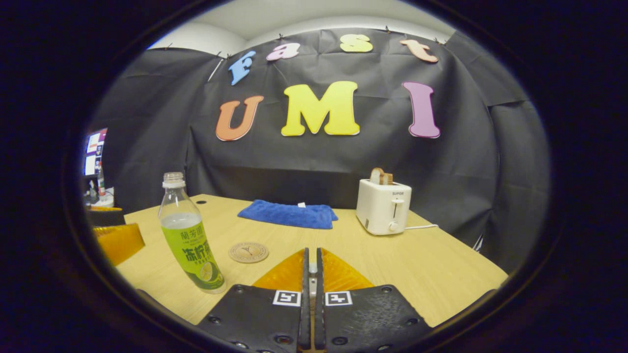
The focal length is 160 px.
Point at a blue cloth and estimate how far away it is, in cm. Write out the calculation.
Pixel: (315, 216)
Edge pixels: (241, 210), (337, 218)
Apparent span = sqrt((337 - 241)^2 + (218 - 210)^2) = 96 px
True span ≈ 36.8 cm
Depth = focal length * true span / apparent span = 160 * 36.8 / 96 = 61.3 cm
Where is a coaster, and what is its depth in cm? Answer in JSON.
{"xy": [247, 253], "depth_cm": 31.2}
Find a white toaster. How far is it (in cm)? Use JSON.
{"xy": [382, 207], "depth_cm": 42.7}
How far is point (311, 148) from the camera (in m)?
0.720
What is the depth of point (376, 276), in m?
0.247
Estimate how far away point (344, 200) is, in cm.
73.2
